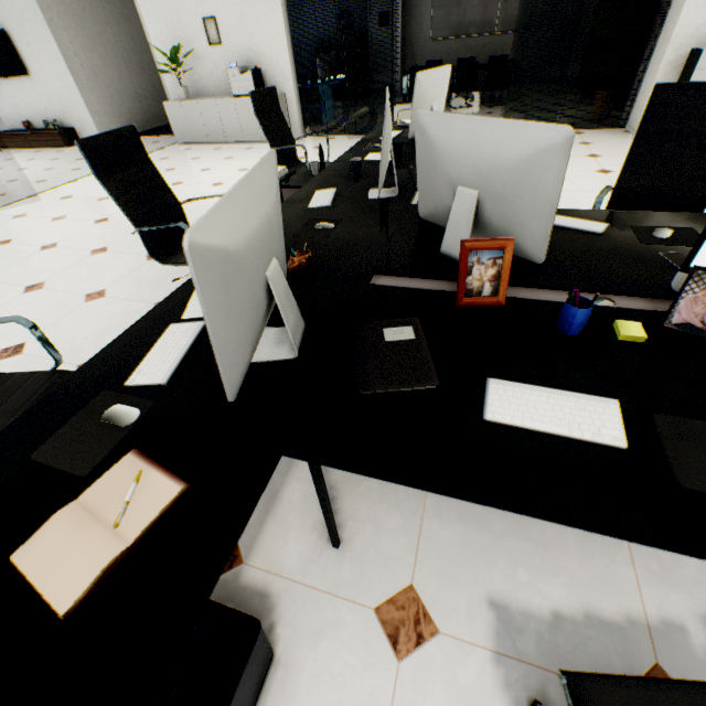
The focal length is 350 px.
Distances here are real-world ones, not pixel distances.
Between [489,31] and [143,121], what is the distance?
32.8ft

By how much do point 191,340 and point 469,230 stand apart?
1.11 metres

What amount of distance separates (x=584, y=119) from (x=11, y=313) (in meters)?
9.22

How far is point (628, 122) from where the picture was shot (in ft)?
19.4

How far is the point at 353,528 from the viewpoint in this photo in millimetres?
1439

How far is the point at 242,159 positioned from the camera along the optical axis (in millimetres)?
6473

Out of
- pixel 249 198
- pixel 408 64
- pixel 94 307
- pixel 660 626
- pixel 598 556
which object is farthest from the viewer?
pixel 408 64

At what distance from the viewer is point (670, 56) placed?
5.00m

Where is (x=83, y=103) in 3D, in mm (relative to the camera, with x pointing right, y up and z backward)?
(-6411, 5939, -8391)

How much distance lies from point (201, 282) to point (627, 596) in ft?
5.40

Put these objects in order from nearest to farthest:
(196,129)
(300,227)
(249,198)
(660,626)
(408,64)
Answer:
(249,198) < (660,626) < (300,227) < (196,129) < (408,64)

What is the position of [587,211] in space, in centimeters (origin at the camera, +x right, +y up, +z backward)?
(119, 72, -179)

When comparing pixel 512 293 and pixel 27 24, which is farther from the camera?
pixel 27 24

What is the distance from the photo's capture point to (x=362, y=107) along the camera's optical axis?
10172 mm

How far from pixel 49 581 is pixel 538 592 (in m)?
1.41

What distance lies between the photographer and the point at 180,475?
0.84 m

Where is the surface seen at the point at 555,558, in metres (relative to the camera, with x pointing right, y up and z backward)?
(0.75, -0.76, -1.31)

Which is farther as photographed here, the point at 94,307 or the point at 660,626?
the point at 94,307

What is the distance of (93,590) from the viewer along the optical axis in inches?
26.2

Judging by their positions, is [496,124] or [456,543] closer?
[496,124]

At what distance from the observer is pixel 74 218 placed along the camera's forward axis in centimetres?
466

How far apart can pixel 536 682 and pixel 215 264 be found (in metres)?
1.48

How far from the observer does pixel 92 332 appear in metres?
2.64
